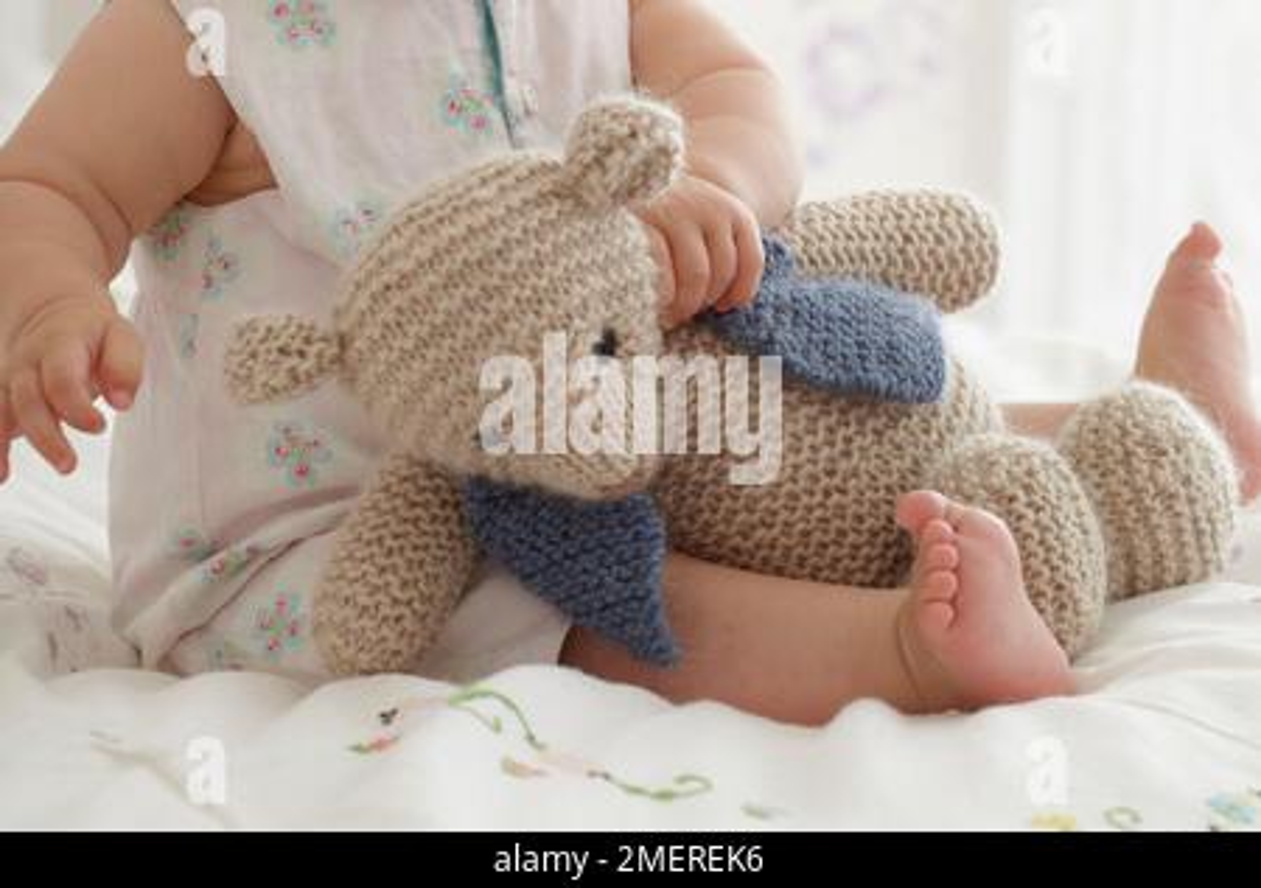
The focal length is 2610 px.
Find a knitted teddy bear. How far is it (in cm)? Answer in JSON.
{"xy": [833, 444], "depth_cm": 112.8}
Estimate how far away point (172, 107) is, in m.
1.238
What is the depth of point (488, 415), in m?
1.054
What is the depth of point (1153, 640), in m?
1.148
